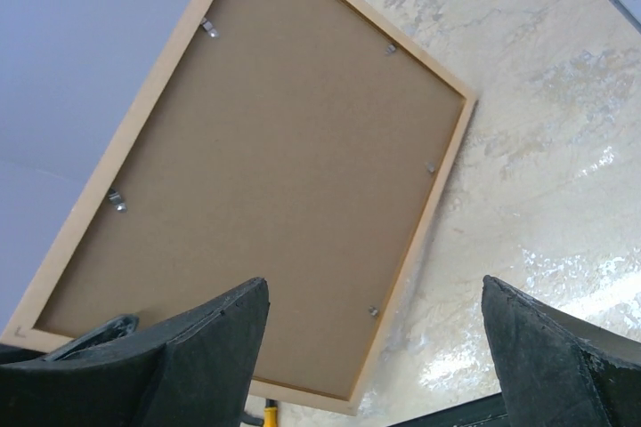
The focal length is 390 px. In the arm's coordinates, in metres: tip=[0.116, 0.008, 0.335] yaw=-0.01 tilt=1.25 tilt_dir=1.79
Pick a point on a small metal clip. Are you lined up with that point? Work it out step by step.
Small metal clip: at (206, 24)
Going straight down, the gripper lands at: (548, 335)
Gap right in the image ≈ -0.190 m
Gap up in the image ≈ 0.256 m
Image right, in the arm's axes = (cos(yaw), sin(yaw)) = (cos(-0.01), sin(-0.01)) = (1.000, -0.010)
Image up, in the arm's axes = (-sin(yaw), cos(yaw)) = (0.010, 1.000)
Move = gap right × image right + gap up × image up = -0.190 × (1.000, -0.010) + 0.256 × (0.010, 1.000) = (-0.187, 0.258) m
Goal = tip + move = (0.116, 0.008) + (-0.187, 0.258) = (-0.071, 0.266) m
Length of the move = √((-0.187)² + 0.258²) = 0.319 m
Lined up (within 0.02 m)? 0.319 ≥ 0.02, so no
